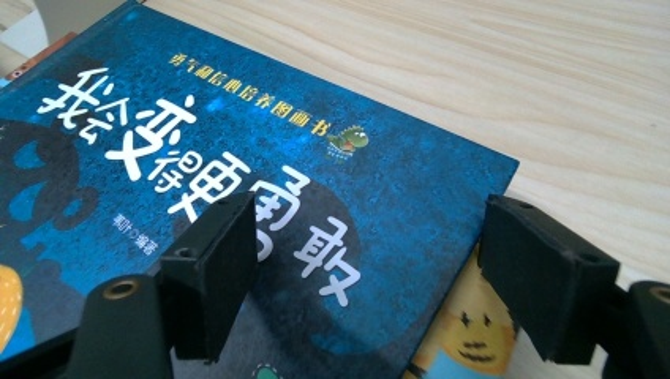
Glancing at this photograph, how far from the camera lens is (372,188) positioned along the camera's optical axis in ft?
0.33

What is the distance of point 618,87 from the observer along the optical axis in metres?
0.16

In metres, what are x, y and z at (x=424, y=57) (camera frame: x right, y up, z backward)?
(0.050, 0.073, -0.191)

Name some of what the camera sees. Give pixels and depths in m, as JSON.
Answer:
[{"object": "cover", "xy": [237, 142], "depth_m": 0.122}]

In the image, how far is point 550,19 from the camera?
0.625ft

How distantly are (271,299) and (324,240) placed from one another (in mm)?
20

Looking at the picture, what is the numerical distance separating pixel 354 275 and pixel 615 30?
199 mm

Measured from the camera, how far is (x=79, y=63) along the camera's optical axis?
0.17 meters

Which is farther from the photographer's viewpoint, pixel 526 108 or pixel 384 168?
pixel 526 108

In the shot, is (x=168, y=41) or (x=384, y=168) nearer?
(x=384, y=168)

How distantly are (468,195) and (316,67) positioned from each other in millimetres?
135

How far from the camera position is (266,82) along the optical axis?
147 mm

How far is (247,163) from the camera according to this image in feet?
0.37

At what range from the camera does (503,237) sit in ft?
0.27

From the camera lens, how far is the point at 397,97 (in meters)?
0.18

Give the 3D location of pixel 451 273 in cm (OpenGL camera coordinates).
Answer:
(2.9, -2.1, -8.6)

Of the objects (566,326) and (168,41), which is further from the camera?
(168,41)

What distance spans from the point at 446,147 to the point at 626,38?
0.483 feet
